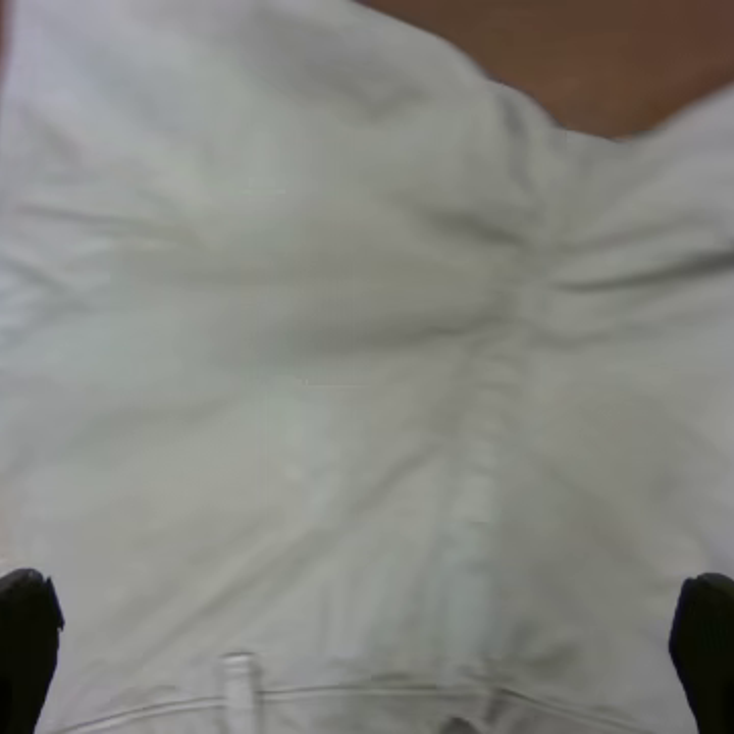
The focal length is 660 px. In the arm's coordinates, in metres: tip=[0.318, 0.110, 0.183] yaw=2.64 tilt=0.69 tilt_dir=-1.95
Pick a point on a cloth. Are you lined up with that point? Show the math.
Cloth: pixel (408, 368)
Spot straight below the gripper: (411, 560)
Error right in the image ≈ -0.001 m
Error up in the image ≈ 0.084 m
Image right, in the arm's axes = (cos(yaw), sin(yaw)) = (cos(2.64), sin(2.64)) = (-0.877, 0.481)
Image up, in the arm's axes = (-sin(yaw), cos(yaw)) = (-0.481, -0.877)
Move = error right · image right + error up · image up = -0.001 · (-0.877, 0.481) + 0.084 · (-0.481, -0.877) = (-0.040, -0.074) m
Goal = tip + move = (0.318, 0.110) + (-0.040, -0.074) = (0.278, 0.036) m
Distance to move = √((-0.040)² + (-0.074)²) = 0.084 m
Lined up (within 0.02 m)? 0.084 ≥ 0.02, so no
